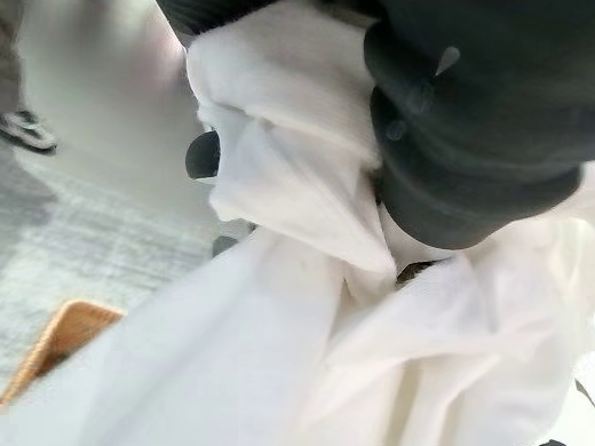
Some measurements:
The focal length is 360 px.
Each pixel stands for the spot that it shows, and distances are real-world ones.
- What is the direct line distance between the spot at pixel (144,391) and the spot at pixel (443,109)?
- 7.7cm
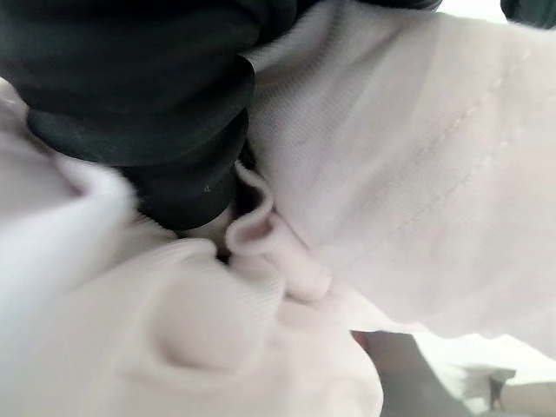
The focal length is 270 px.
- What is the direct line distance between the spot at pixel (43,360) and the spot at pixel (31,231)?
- 3.3cm
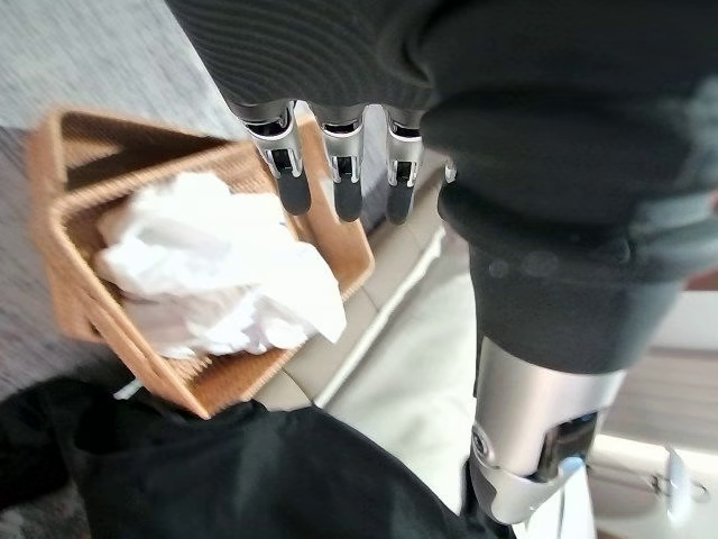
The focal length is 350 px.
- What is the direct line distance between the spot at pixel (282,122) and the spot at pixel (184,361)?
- 45.1cm
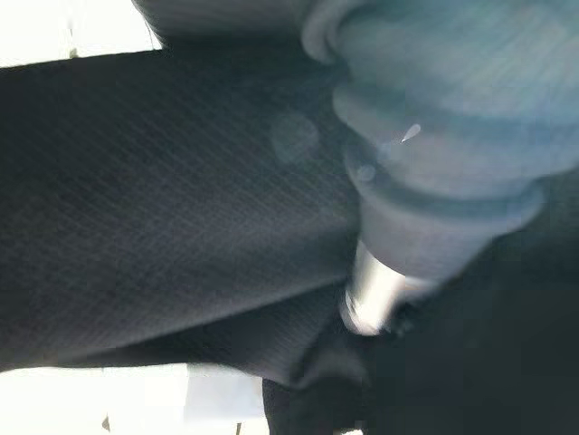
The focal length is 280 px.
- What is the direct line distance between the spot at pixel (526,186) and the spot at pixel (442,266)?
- 2.5cm
